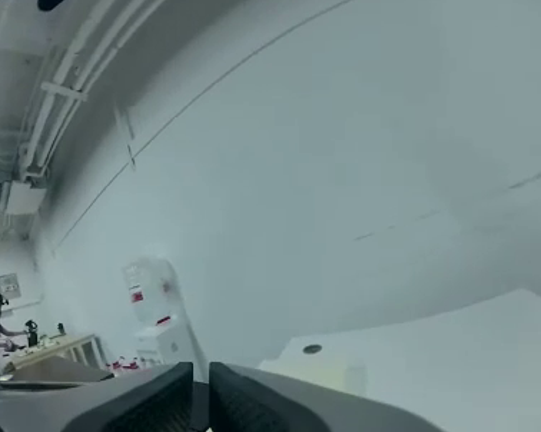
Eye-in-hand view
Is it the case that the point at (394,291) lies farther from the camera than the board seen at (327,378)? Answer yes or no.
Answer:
Yes.
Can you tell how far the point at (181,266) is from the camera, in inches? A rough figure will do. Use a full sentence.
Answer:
The estimated depth of the point at (181,266) from the camera is 51 inches.
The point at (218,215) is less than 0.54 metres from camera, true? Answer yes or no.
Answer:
No.
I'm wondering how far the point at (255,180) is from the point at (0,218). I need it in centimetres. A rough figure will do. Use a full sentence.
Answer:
The actual distance between the point at (0,218) and the point at (255,180) is close to 467 centimetres.
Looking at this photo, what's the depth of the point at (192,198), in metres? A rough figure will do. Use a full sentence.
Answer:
The estimated depth of the point at (192,198) from the camera is 1.25 metres.
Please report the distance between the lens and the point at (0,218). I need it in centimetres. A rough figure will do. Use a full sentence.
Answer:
In camera coordinates, the point at (0,218) has a depth of 197 centimetres.
